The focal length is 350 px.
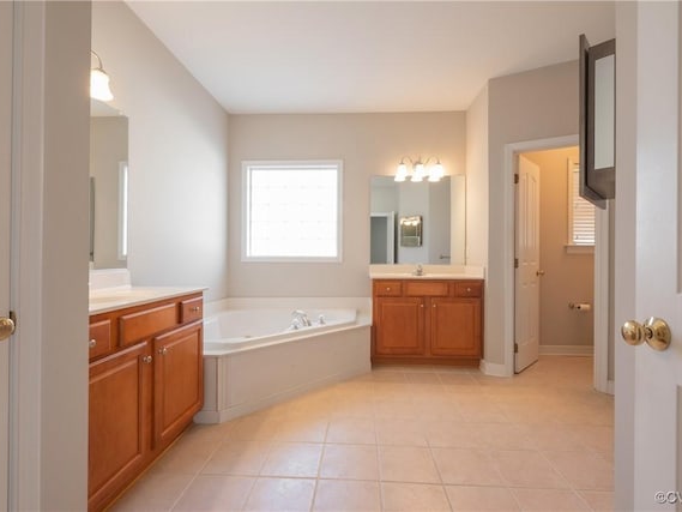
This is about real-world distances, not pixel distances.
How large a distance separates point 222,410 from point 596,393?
2.74 metres

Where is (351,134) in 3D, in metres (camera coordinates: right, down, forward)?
(0.12, -1.32, 3.85)

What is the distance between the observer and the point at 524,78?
2.97 metres

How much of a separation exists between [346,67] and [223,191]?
1.78m

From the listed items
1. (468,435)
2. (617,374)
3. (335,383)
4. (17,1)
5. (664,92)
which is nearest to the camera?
(664,92)

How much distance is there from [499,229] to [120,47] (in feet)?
10.0

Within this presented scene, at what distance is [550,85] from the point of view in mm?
2884

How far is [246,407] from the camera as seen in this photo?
2313mm

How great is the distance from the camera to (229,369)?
7.33 ft

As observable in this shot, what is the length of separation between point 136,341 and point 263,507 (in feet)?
2.87

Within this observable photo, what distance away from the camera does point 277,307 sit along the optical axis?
3.84 meters

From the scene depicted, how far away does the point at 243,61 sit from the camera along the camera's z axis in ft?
9.24

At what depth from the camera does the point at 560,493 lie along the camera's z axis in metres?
1.54

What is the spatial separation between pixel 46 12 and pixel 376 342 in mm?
2993

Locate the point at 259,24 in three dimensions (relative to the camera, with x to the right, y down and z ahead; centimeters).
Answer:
(-54, -154, 235)

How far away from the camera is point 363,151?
384 cm

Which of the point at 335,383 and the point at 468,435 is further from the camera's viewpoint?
the point at 335,383

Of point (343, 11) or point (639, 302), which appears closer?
point (639, 302)

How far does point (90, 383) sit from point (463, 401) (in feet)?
7.47

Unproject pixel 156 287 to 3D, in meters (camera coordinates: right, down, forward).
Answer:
(-1.19, 0.20, 2.29)

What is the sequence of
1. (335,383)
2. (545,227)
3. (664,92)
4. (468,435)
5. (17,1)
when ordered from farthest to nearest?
(545,227)
(335,383)
(468,435)
(17,1)
(664,92)

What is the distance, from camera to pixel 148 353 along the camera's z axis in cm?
160

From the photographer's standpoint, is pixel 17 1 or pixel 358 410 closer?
pixel 17 1
